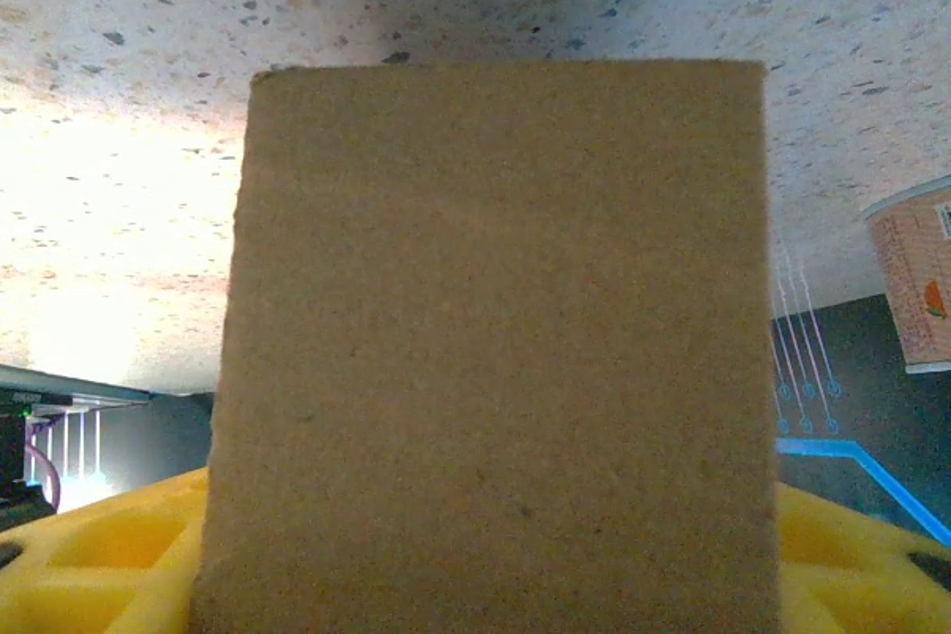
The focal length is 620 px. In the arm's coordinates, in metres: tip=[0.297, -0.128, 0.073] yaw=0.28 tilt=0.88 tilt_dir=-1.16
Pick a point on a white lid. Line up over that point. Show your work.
White lid: pixel (931, 366)
Where the gripper would land: (398, 93)
Offset right in the picture ≈ 0.168 m
Offset up in the picture ≈ -0.120 m
Picture right, in the arm's axes = (cos(yaw), sin(yaw)) = (cos(0.28), sin(0.28)) = (0.961, 0.276)
Picture up, in the arm's axes = (-sin(yaw), cos(yaw)) = (-0.276, 0.961)
Move = offset right · picture right + offset up · picture up = 0.168 · (0.961, 0.276) + (-0.120) · (-0.276, 0.961) = (0.195, -0.069) m
Target = tip + move = (0.297, -0.128) + (0.195, -0.069) = (0.492, -0.197) m
Length of the move = √(0.195² + (-0.069)²) = 0.207 m
Lined up before moving (within 0.02 m)? 0.207 ≥ 0.02, so no
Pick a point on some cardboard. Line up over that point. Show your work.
Cardboard: pixel (493, 350)
Where the gripper would land: (398, 93)
Offset right in the picture ≈ 0.006 m
Offset up in the picture ≈ 0.044 m (measured parallel to the ground, though from here the point appears below the landing spot)
Picture right, in the arm's axes = (cos(yaw), sin(yaw)) = (cos(0.28), sin(0.28)) = (0.961, 0.276)
Picture up, in the arm's axes = (-sin(yaw), cos(yaw)) = (-0.276, 0.961)
Move = offset right · picture right + offset up · picture up = 0.006 · (0.961, 0.276) + 0.044 · (-0.276, 0.961) = (-0.006, 0.044) m
Target = tip + move = (0.297, -0.128) + (-0.006, 0.044) = (0.291, -0.084) m
Length of the move = √((-0.006)² + 0.044²) = 0.044 m
Lined up before moving (within 0.02 m)? 0.044 ≥ 0.02, so no
